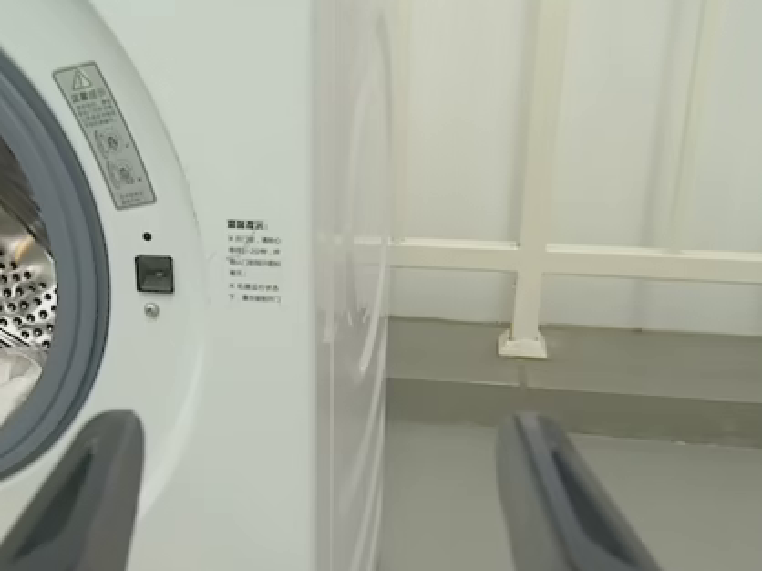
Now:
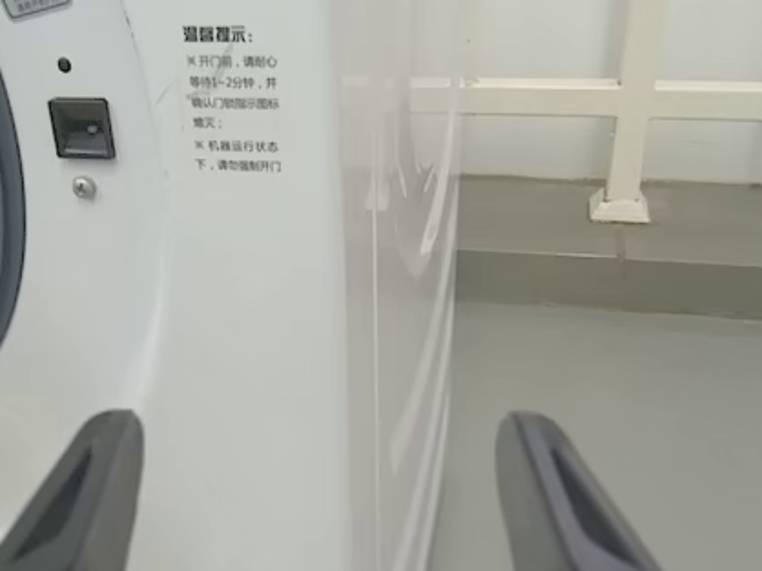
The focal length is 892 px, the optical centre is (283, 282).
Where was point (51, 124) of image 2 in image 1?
[135, 271]
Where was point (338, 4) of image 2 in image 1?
[314, 211]
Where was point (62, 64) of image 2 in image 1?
[146, 236]
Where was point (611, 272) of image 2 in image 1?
[515, 397]
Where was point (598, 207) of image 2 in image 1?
[505, 344]
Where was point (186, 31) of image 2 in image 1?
[229, 222]
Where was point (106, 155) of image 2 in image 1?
[168, 290]
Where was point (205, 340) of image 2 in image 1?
[224, 407]
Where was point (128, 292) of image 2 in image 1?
[172, 378]
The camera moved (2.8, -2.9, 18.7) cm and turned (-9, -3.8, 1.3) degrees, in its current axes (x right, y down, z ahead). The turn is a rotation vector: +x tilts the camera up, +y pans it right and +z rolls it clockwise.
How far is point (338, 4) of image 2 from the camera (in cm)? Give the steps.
Same point in image 1: (314, 211)
Lens distortion: small
Corrected for the turn = (314, 211) rotated by (9, 3.8, -1.3) degrees = (372, 65)
Shift in y = 65 − 4 = 61 px
Pixels from centre = 65 − 282 = -217 px
Depth = (focal length × move down − pixels from centre × move ahead) ÷ shift = (892 × (-2.9) − (-217) × 18.7) ÷ 61 = (-2586.8 − (-4057.9)) ÷ 61 = 1471.1 ÷ 61 = 24.1 cm
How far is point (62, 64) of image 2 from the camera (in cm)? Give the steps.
Same point in image 1: (146, 236)
Lens distortion: small
Corrected for the turn = (146, 236) rotated by (9, 3.8, -1.3) degrees = (201, 97)
Shift in x = 201 − 62 = 139 px
Pixels from centre = 201 − 283 = -82 px
Depth = (focal length × move right − pixels from centre × move ahead) ÷ shift = (892 × 2.8 − (-82) × 18.7) ÷ 139 = (2497.6 − (-1533.4)) ÷ 139 = 4031 ÷ 139 = 29.0 cm
